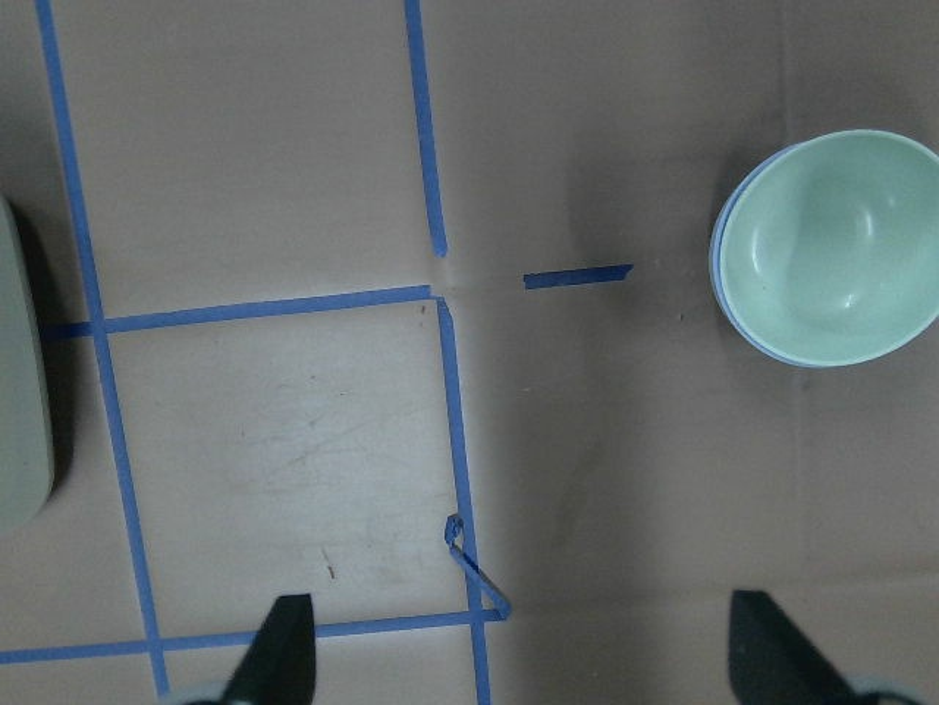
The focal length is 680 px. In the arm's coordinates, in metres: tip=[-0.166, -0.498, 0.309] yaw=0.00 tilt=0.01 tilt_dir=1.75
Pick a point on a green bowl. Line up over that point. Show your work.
Green bowl: at (835, 241)
Spot straight below the gripper: (496, 393)
Offset right in the picture ≈ 0.219 m
Offset up in the picture ≈ 0.098 m
Picture right, in the arm's axes = (cos(yaw), sin(yaw)) = (cos(0.00), sin(0.00)) = (1.000, 0.000)
Picture up, in the arm's axes = (-sin(yaw), cos(yaw)) = (0.000, 1.000)
Move = offset right × picture right + offset up × picture up = 0.219 × (1.000, 0.000) + 0.098 × (0.000, 1.000) = (0.219, 0.098) m
Goal = tip + move = (-0.166, -0.498) + (0.219, 0.098) = (0.053, -0.400) m
Distance to move = √(0.219² + 0.098²) = 0.240 m
Lined up already (within 0.02 m)? 0.240 ≥ 0.02, so no
